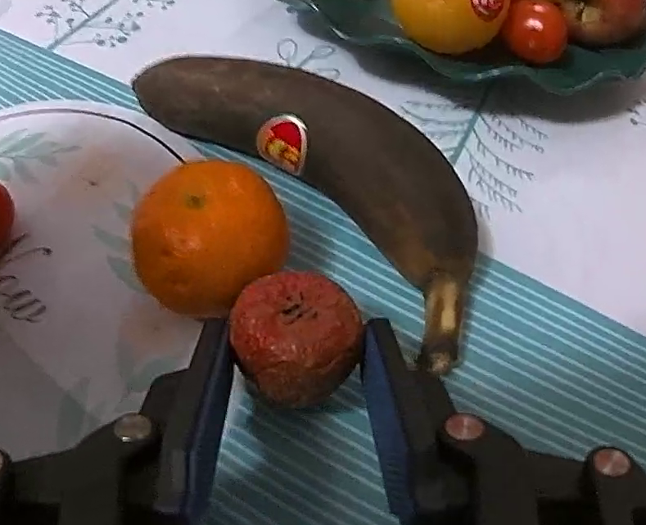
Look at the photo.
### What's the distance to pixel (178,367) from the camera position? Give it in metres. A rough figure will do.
approximately 0.14 m

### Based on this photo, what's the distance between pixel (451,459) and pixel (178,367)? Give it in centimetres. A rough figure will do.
approximately 9 cm

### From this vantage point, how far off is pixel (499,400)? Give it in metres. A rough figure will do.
approximately 0.14 m

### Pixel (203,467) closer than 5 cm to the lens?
nope

